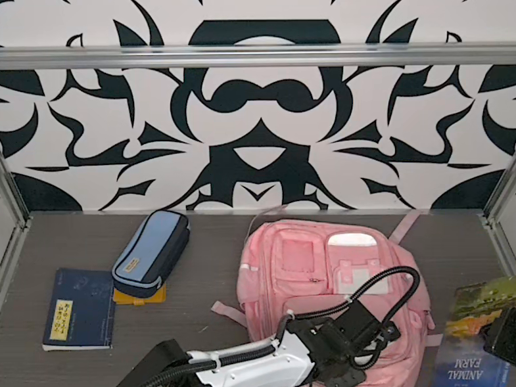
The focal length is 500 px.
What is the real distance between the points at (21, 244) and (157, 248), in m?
0.372
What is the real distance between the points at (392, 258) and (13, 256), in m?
0.899
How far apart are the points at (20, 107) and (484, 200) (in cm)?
112.9
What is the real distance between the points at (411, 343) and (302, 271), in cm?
26.0
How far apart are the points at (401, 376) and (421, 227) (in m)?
0.481
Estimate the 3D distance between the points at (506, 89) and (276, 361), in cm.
82.8
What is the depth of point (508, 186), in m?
1.197
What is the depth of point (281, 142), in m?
1.147
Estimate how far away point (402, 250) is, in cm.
111.6
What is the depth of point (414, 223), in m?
1.229
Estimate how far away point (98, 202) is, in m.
1.269
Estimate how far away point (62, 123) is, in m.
1.090
